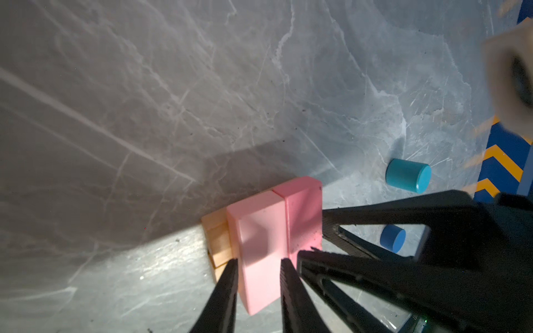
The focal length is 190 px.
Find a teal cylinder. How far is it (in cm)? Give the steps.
Position in the image: (408, 175)
Endpoints: (404, 189), (412, 161)
Apparent span = sqrt((412 - 404)^2 + (189 - 161)^2) = 29 px
Physical span ≈ 2.9 cm
Depth = focal length * physical span / apparent span = 190 * 2.9 / 29 = 19.0 cm
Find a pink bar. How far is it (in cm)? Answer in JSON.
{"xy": [256, 215], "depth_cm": 9.6}
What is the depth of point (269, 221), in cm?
10.1
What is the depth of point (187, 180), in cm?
10.3
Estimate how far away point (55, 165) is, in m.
0.076
